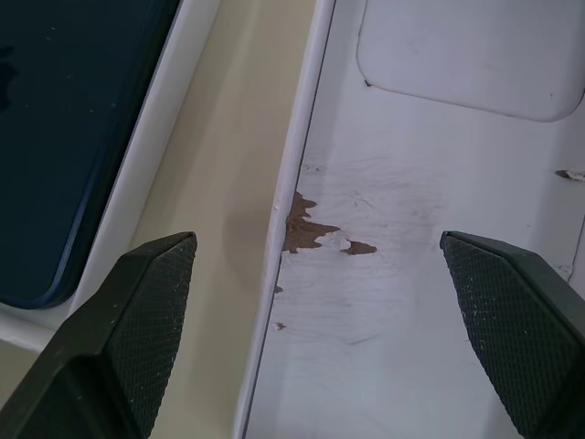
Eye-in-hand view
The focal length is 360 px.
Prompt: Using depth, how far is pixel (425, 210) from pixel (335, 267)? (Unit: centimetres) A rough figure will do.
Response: about 4 centimetres

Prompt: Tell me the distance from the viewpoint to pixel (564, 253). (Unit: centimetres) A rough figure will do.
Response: about 12 centimetres

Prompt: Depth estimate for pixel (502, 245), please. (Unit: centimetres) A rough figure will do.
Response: about 8 centimetres

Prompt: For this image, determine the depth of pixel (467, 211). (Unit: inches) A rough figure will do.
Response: about 5 inches

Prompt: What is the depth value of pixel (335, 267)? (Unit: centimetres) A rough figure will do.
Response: about 13 centimetres

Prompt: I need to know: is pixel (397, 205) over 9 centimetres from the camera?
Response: yes

